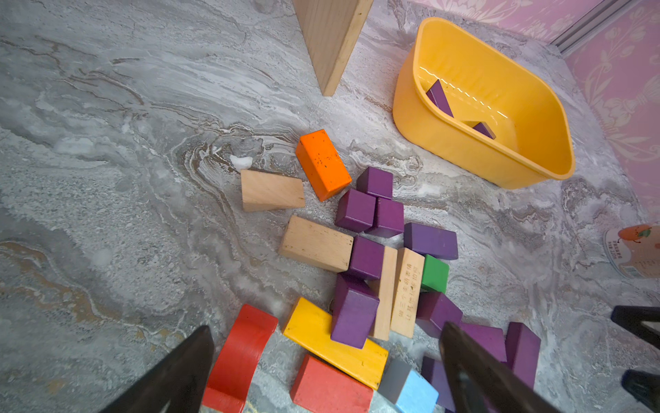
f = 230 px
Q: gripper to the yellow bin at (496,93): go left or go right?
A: It's right for the yellow bin at (496,93).
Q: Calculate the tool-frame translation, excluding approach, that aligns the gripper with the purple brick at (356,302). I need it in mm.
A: Move 23 millimeters right and 63 millimeters down.
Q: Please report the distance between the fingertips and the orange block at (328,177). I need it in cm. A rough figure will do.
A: The gap is 15 centimeters.
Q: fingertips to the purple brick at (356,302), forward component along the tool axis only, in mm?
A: Roughly 71 millimeters ahead of the tips.
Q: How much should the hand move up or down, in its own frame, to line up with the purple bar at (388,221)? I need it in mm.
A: Shift 30 millimeters down.
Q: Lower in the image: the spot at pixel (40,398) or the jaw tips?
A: The spot at pixel (40,398) is lower in the image.
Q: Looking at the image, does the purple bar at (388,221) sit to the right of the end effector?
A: Yes
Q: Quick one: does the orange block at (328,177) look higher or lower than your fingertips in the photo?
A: In the photo, the orange block at (328,177) appears higher than the fingertips.
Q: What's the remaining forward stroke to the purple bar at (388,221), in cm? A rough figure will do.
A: The purple bar at (388,221) is 13 centimeters ahead.
